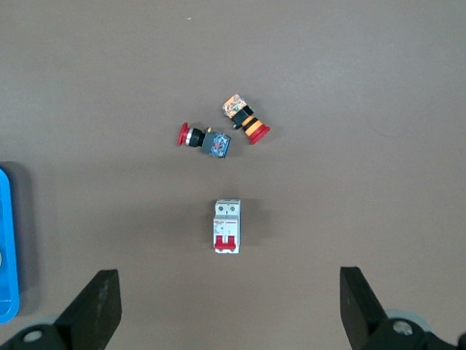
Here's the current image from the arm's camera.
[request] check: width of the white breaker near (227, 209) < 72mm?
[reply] yes
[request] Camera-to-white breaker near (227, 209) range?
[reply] 564mm
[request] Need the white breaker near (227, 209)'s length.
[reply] 78mm
